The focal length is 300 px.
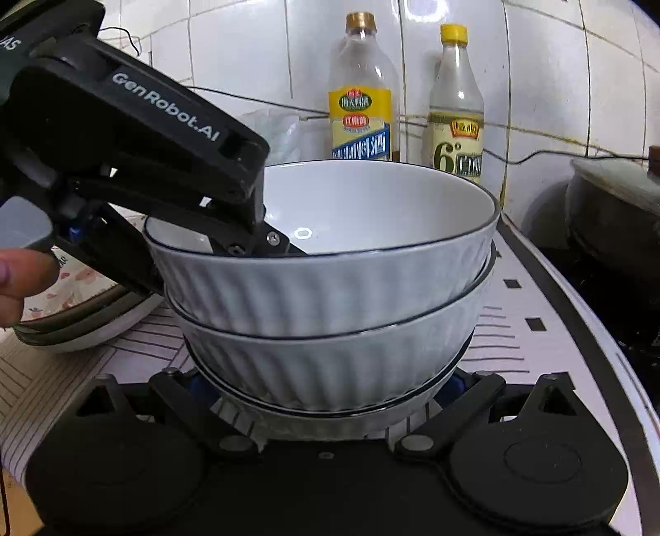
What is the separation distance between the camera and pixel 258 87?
34.9cm

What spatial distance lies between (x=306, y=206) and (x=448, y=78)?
0.855ft

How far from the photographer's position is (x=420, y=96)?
0.332m

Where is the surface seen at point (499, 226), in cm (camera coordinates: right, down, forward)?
(22.3, -7.7, 34.7)

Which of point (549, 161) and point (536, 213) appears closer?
point (549, 161)

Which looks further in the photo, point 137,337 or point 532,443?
point 137,337

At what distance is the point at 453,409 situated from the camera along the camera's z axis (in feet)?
0.223

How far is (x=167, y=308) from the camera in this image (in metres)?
0.225

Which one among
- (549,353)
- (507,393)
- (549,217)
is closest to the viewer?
(507,393)

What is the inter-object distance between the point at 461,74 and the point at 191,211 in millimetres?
327

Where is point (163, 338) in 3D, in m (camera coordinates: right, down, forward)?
(-0.116, 0.037, 0.194)

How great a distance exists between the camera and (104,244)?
4.32 inches

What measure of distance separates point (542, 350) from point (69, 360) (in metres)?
0.340

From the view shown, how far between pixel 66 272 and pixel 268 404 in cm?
31.7

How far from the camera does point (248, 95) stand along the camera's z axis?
1.170 ft

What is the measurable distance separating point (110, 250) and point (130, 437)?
0.314ft

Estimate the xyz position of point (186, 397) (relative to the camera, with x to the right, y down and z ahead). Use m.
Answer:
(-0.038, 0.030, 0.073)

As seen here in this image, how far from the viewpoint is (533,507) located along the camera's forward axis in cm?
3.2

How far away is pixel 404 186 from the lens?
0.433ft

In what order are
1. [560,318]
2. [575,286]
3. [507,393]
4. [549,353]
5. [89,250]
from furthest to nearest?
[575,286], [560,318], [549,353], [89,250], [507,393]

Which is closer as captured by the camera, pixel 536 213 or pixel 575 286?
pixel 575 286

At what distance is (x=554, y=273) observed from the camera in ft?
0.796

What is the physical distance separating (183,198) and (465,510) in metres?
0.096
